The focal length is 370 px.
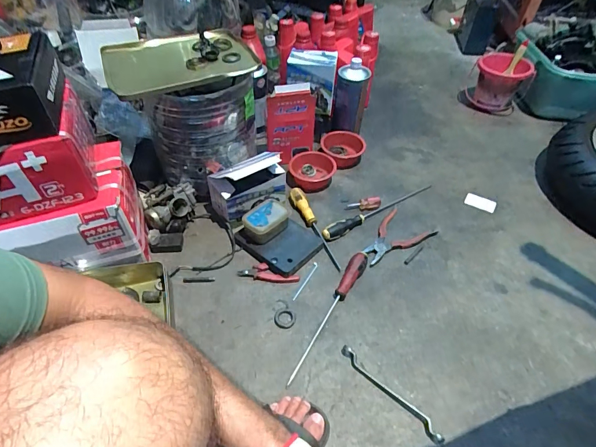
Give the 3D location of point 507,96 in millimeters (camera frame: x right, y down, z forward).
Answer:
(668, -409, 1248)

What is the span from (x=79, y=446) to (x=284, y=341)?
1.900ft

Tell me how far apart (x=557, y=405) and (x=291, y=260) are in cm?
51.3

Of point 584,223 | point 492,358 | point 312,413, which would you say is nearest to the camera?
point 312,413

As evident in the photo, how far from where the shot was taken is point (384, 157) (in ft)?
3.599

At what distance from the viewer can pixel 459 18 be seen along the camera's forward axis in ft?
5.664

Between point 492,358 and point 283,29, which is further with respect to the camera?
point 283,29

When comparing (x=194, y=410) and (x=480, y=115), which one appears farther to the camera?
(x=480, y=115)

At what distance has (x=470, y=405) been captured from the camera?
63.5cm

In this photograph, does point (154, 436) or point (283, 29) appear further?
point (283, 29)

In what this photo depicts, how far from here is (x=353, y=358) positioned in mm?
668

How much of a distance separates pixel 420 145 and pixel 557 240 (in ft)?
1.402

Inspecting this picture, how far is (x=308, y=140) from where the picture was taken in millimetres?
1013

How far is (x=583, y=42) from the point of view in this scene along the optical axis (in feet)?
3.819

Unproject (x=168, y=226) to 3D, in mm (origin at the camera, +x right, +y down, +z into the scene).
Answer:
(-299, 7, 834)

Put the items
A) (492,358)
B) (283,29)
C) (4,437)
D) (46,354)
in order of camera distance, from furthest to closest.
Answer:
(283,29)
(492,358)
(46,354)
(4,437)

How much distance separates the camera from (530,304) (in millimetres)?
777

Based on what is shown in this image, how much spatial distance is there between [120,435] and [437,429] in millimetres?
599

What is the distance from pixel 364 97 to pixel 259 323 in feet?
2.321

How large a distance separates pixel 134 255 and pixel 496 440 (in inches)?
27.58

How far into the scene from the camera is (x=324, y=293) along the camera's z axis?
2.503 ft

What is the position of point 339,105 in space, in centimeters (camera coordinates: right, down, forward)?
(11.6, -33.8, 107.2)

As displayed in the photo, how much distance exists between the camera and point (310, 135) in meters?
0.989
